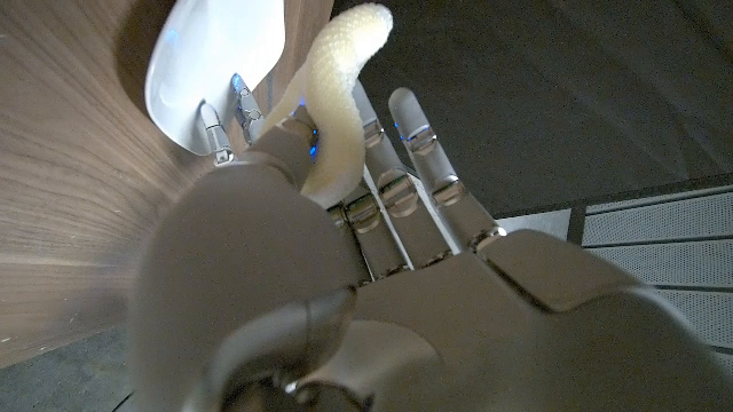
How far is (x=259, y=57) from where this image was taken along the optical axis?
1.183ft

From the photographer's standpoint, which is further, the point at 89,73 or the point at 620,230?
the point at 620,230

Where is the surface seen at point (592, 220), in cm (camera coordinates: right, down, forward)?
(113.6, 3.4, 124.9)

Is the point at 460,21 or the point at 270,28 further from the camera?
the point at 460,21

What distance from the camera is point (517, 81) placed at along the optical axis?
56.6cm

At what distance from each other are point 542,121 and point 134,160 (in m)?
0.778

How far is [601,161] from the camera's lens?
0.639 metres

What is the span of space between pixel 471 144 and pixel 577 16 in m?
0.369

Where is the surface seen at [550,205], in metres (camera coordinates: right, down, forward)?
(0.635, -0.023, 0.855)

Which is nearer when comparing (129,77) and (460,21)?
(129,77)

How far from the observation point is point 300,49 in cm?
55.9

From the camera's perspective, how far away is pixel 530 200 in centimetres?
87.7

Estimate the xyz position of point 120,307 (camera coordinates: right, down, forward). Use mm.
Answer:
(-403, 146, 427)

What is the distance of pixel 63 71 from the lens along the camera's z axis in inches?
6.50

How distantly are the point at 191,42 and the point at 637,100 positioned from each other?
0.747m

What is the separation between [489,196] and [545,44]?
1.786ft

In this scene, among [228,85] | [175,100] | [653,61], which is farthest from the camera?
[653,61]

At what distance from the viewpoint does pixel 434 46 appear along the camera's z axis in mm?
580

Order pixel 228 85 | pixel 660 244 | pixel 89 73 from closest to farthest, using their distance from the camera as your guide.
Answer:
pixel 89 73 → pixel 228 85 → pixel 660 244

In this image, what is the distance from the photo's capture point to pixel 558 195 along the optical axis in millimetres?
803

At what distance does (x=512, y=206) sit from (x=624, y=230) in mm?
677

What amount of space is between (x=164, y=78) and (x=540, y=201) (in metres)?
1.008

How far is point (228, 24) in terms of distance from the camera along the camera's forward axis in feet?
0.902
